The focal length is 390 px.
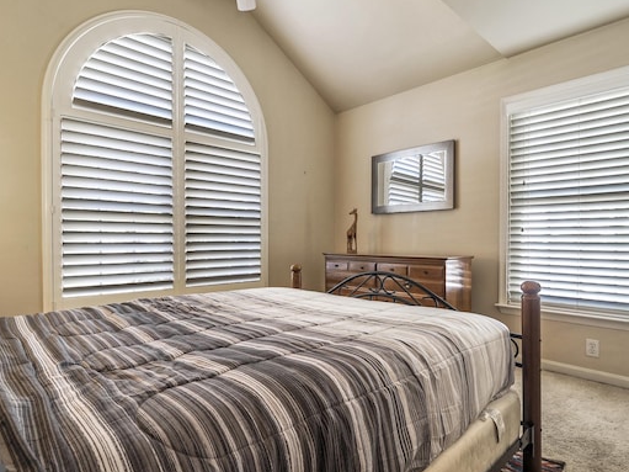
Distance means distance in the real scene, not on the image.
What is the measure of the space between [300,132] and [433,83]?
56.5 inches

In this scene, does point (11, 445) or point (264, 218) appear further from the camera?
point (264, 218)

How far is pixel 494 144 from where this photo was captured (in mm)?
3305

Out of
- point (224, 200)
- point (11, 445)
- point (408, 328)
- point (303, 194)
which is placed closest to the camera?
point (11, 445)

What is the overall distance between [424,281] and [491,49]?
6.54 feet

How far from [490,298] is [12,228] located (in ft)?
11.9

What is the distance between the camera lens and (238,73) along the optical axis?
3654mm

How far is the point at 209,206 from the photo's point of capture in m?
3.48

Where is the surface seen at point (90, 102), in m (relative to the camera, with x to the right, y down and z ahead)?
(-1.65, -0.98, 2.85)

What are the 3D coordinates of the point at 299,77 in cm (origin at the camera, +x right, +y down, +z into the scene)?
(-16, -175, 427)

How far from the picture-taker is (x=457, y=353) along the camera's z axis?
1247 mm

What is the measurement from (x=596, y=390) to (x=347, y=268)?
6.67ft

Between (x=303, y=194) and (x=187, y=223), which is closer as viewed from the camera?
(x=187, y=223)

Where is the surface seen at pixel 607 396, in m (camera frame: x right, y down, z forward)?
(1.91, 1.04, 2.57)

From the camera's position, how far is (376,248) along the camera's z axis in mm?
4172

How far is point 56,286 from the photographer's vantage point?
2.72m

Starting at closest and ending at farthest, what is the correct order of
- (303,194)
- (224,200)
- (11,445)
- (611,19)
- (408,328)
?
(11,445) < (408,328) < (611,19) < (224,200) < (303,194)

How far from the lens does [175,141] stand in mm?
3269

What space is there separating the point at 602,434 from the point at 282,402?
2164 millimetres

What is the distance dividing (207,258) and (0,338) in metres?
2.20

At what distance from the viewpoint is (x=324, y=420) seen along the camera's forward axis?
0.83 metres

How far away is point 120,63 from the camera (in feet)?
9.78
